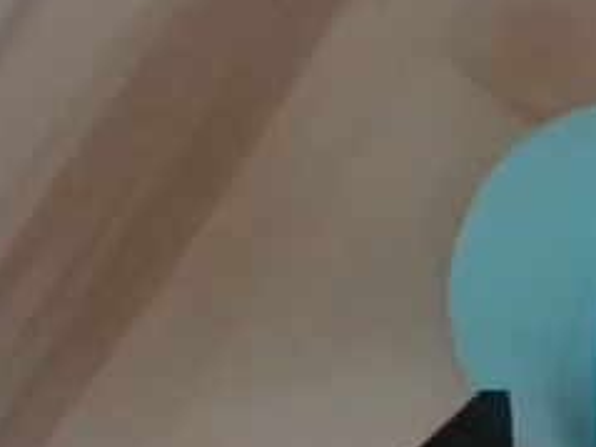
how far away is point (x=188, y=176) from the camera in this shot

19.3 centimetres

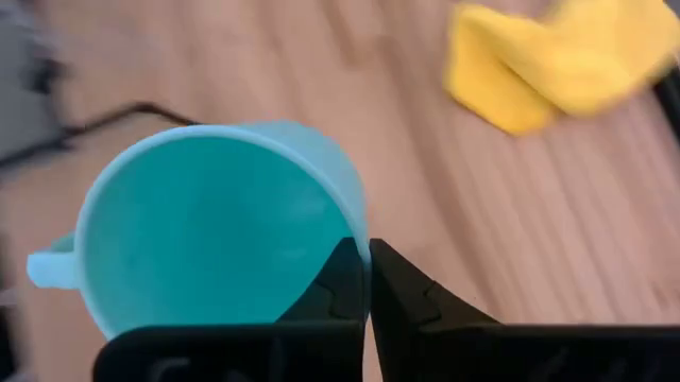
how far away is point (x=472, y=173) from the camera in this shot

41.5 centimetres

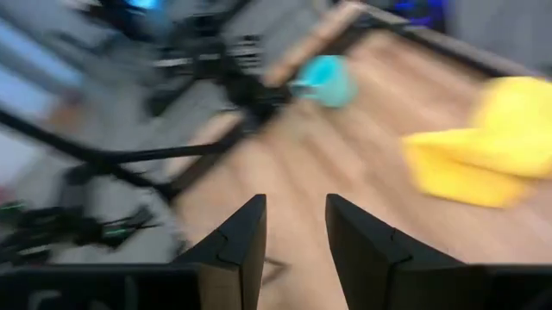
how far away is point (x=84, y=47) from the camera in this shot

425.9 centimetres

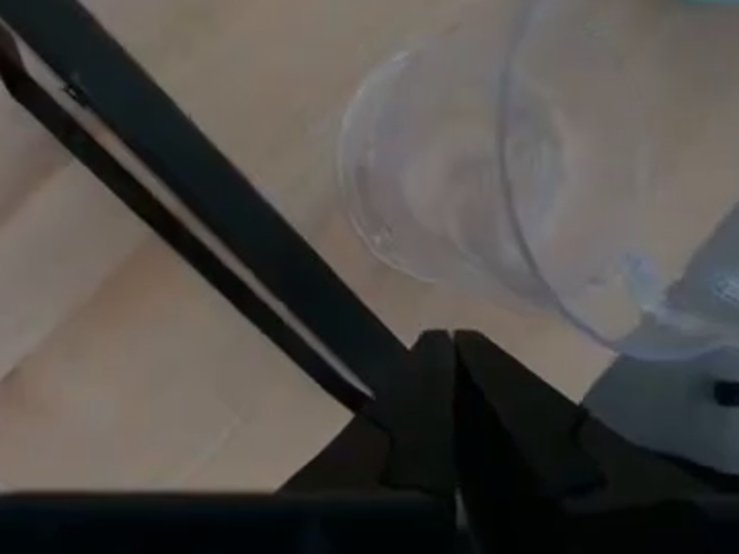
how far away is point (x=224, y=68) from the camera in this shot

17.7 centimetres

